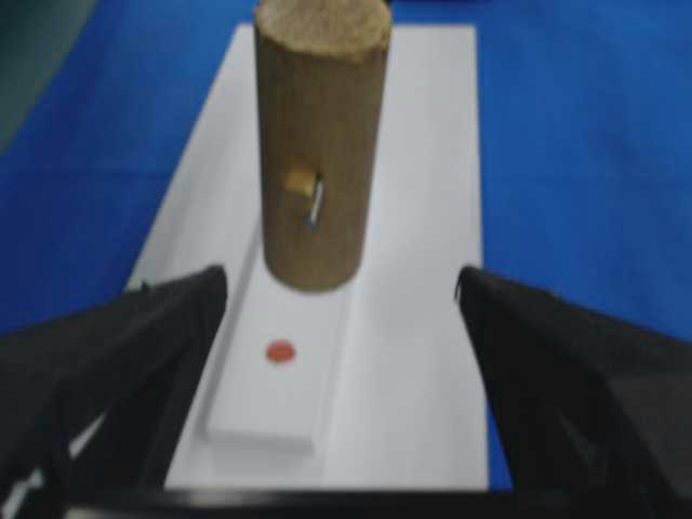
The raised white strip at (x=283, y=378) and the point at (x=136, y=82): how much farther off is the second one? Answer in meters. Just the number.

0.249

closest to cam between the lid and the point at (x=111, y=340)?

can't see any lid

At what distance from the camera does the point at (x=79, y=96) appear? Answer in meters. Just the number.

0.605

